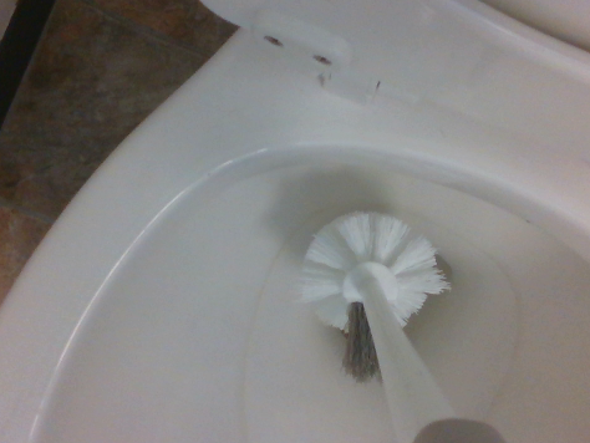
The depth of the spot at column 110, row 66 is 66.2 centimetres.
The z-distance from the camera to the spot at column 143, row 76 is 66.6 centimetres.
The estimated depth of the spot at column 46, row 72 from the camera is 65.8 centimetres.
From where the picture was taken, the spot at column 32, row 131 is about 65.8 centimetres away.
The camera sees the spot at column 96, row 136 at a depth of 66.0 centimetres.
